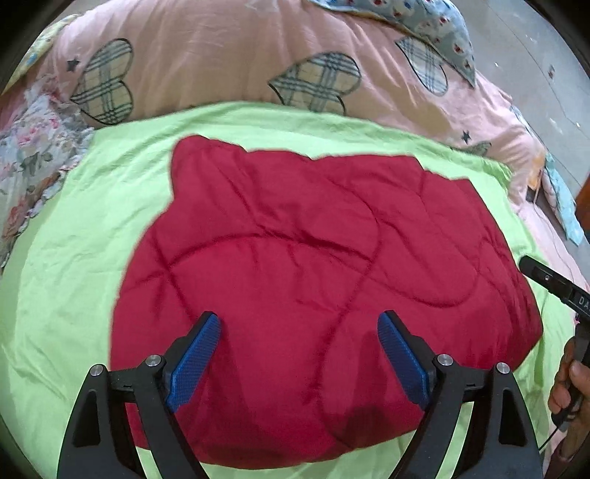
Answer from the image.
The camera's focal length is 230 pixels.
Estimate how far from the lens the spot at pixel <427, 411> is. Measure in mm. Close to 48 millimeters.
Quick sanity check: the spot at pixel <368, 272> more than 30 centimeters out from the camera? no
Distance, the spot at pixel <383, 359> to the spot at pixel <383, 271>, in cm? It's about 6.3 centimeters.
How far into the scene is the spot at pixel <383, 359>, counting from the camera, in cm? 11.5 centimeters or so.
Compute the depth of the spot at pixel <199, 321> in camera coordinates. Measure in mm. I'd say 96 millimeters.
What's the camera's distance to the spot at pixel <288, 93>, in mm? 389 millimeters or so.
